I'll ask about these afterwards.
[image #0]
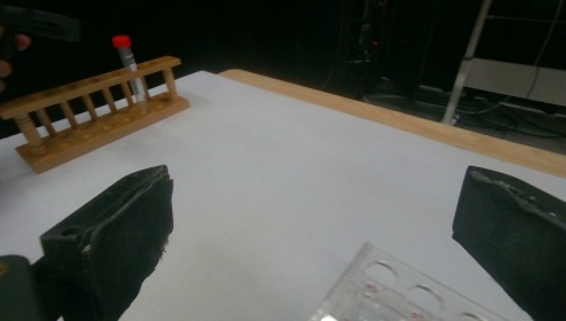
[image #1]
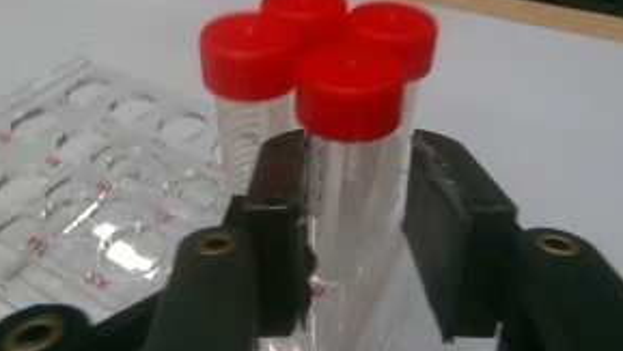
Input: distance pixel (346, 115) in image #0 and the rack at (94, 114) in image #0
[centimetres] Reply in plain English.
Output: It comes to 39.6 centimetres.
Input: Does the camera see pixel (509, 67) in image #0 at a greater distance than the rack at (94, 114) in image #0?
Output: yes
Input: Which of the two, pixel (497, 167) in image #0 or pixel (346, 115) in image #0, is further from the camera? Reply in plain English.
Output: Pixel (346, 115) in image #0.
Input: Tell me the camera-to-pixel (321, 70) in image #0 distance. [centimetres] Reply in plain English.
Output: Close to 160.4 centimetres.
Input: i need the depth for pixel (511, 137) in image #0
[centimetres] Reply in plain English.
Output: Looks like 152.1 centimetres.
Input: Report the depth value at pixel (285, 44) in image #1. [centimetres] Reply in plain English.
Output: Close to 8.5 centimetres.
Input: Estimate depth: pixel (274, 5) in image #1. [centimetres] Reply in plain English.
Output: Maybe 10.5 centimetres.
